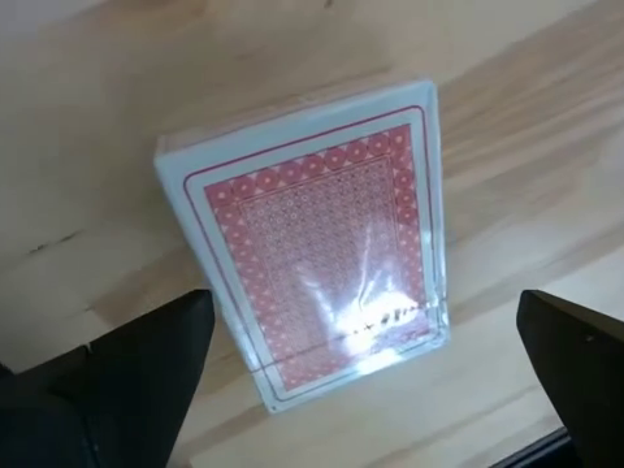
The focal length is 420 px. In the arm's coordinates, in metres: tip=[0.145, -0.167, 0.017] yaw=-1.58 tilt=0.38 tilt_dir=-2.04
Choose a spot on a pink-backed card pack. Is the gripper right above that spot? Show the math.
Pink-backed card pack: at (304, 194)
Going straight down, the gripper lands at: (337, 262)
Offset right in the picture ≈ -0.009 m
Offset up in the picture ≈ 0.024 m
Picture right, in the arm's axes = (cos(yaw), sin(yaw)) = (cos(-1.58), sin(-1.58)) = (-0.009, -1.000)
Picture up, in the arm's axes = (-sin(yaw), cos(yaw)) = (1.000, -0.009)
Move = offset right × picture right + offset up × picture up = -0.009 × (-0.009, -1.000) + 0.024 × (1.000, -0.009) = (0.024, 0.009) m
New position = tip + move = (0.145, -0.167) + (0.024, 0.009) = (0.169, -0.158) m
Length of the move = √(0.024² + 0.009²) = 0.026 m
Lined up (within 0.02 m)? 0.026 ≥ 0.02, so no
